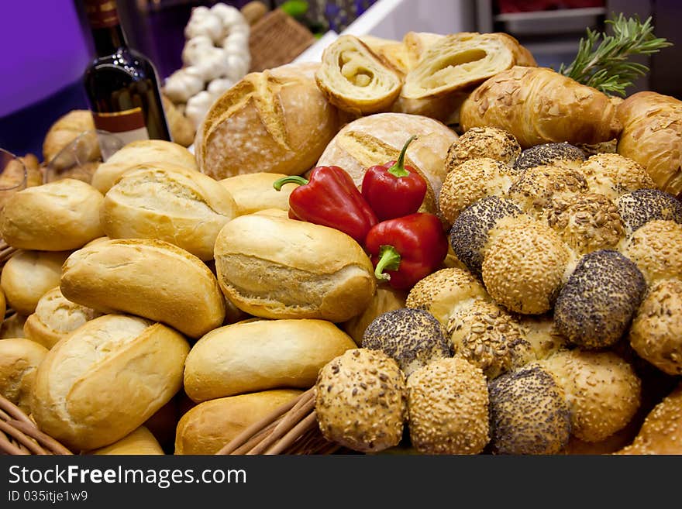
For the multigrain seed roll seen at (362,400), the width is 0.06 m.
A ruler laid along the crusty bread roll seen at (261,356) would read about 0.13 m.
For the red chili pepper seen at (330,201), the width is 0.05 m.
The estimated width of the croissant seen at (540,108) is 0.07 m.
